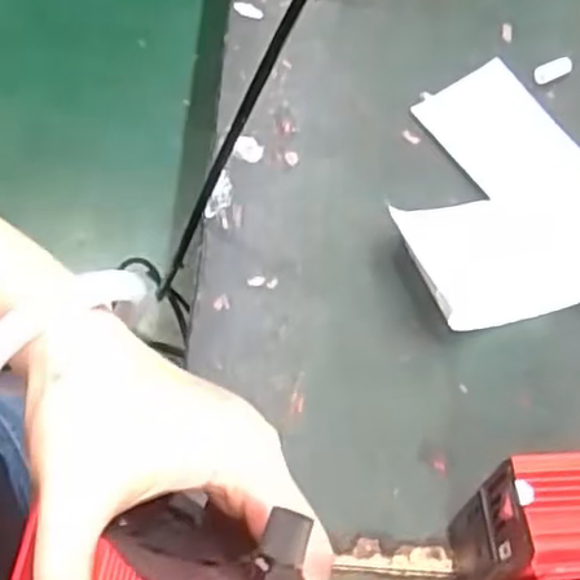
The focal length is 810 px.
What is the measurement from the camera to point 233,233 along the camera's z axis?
0.620 metres

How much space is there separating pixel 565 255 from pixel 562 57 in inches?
7.10

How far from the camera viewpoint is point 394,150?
2.154 feet

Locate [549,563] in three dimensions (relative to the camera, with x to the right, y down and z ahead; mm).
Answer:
(134, 140, 422)

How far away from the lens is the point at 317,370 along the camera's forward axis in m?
0.601

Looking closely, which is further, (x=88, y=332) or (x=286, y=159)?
(x=286, y=159)

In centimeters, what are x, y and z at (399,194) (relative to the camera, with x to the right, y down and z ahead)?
(8.7, -7.6, 63.6)

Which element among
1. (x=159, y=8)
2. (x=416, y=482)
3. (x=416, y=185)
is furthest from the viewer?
(x=159, y=8)

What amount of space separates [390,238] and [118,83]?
1.012 meters

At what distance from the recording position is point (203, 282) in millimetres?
610

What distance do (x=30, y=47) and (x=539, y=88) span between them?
1087mm

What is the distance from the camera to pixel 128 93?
4.853 feet

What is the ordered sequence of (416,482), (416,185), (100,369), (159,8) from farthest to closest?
(159,8) > (416,185) > (416,482) > (100,369)

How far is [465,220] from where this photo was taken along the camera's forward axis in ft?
2.085

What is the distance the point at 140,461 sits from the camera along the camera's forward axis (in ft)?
0.895

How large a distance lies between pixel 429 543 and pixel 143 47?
1156 mm

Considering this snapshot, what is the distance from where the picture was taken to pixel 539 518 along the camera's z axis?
0.433 metres

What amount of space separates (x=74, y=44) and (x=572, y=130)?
107.1 cm

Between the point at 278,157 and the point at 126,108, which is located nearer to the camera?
the point at 278,157

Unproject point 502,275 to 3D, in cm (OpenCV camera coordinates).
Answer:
(16.5, -1.2, 62.3)

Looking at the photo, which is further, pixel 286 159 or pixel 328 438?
pixel 286 159

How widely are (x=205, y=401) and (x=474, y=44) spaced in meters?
0.496

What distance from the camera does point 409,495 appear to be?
0.571 metres
